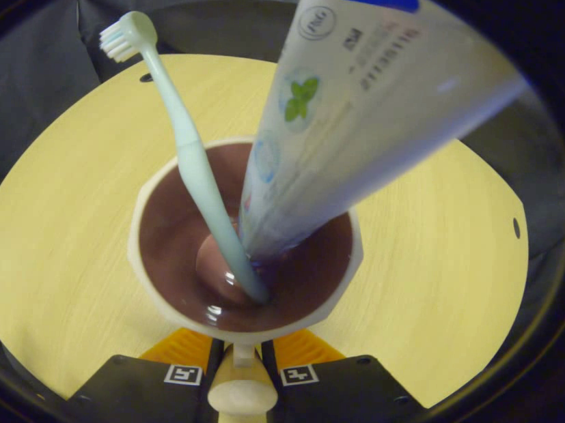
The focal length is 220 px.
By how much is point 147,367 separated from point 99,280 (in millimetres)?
150

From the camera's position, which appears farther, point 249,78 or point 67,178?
point 249,78

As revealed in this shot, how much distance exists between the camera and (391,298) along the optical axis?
0.187m

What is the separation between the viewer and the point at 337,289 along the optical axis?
0.070 meters

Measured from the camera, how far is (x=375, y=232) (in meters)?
0.206

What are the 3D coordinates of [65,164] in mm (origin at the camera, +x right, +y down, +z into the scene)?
(-285, -77, 176)

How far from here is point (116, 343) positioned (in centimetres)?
12.2

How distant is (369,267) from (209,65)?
0.408 meters

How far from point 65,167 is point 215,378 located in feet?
1.046

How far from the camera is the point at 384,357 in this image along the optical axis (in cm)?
16.2

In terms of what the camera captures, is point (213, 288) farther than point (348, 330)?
No

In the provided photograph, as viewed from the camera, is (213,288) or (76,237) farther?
(76,237)

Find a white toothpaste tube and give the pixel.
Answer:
[350,114]

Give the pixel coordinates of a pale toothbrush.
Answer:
(188, 149)

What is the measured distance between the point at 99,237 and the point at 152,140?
5.49 inches

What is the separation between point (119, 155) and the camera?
197 mm

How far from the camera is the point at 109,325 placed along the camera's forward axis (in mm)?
128

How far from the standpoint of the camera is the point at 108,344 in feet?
0.390

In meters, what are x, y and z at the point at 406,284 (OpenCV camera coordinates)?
(0.136, 0.085, 0.195)
